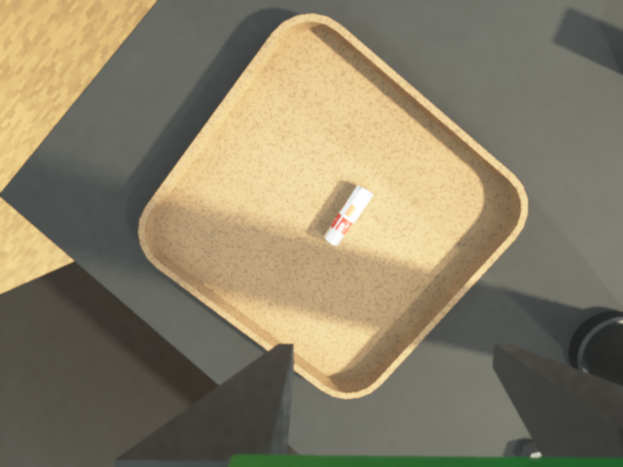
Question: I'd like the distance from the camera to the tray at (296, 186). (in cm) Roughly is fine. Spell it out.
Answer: forty-four centimetres

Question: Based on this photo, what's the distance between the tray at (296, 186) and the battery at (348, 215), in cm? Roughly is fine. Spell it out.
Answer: six centimetres

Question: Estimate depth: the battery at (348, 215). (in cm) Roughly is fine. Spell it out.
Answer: forty-three centimetres

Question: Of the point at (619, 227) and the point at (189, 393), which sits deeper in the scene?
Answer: the point at (189, 393)

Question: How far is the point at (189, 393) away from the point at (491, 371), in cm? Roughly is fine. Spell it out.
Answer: sixty-five centimetres

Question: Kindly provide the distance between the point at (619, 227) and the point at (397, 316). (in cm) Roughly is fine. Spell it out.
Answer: twenty-five centimetres

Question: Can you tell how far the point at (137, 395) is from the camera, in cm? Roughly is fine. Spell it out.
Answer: seventy-eight centimetres

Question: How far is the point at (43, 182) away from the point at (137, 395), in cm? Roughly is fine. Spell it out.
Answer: forty-nine centimetres

